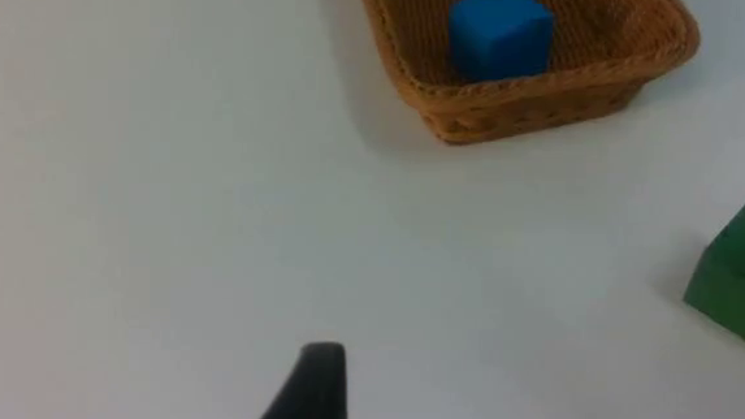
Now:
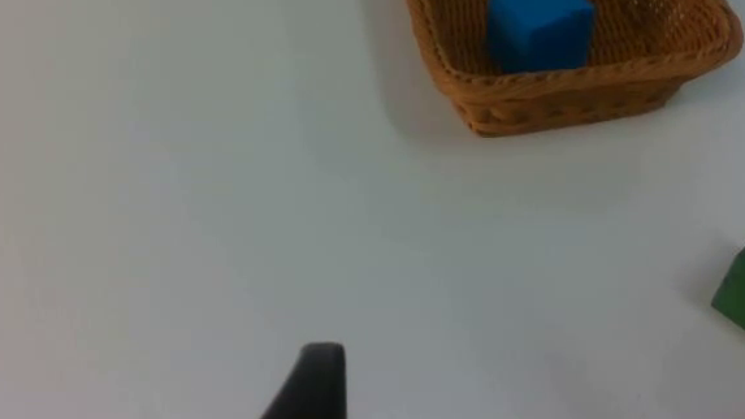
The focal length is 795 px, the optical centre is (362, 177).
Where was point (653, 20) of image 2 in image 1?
[612, 24]
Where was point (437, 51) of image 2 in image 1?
[401, 64]
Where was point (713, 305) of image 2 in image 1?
[685, 300]
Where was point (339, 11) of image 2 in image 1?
[304, 29]
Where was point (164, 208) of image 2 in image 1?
[135, 234]
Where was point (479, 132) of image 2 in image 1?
[447, 141]
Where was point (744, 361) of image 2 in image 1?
[718, 354]
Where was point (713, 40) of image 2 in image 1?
[670, 41]
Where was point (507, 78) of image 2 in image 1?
[471, 87]
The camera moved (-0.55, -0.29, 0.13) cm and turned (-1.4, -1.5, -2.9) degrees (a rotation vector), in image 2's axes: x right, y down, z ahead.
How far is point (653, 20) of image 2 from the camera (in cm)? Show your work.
Same point in image 1: (612, 24)
Lens distortion: small
Corrected for the turn = (612, 24) rotated by (1.4, 1.5, 2.9) degrees = (644, 16)
Disparity in x = 644 − 653 = -9 px, too small to triangulate
Depth by eye ≈ 56.3 cm
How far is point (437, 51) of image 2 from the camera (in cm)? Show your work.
Same point in image 1: (401, 64)
Lens distortion: small
Corrected for the turn = (401, 64) rotated by (1.4, 1.5, 2.9) degrees = (428, 47)
Disparity in x = 428 − 437 = -9 px, too small to triangulate
Depth by eye ≈ 49.2 cm
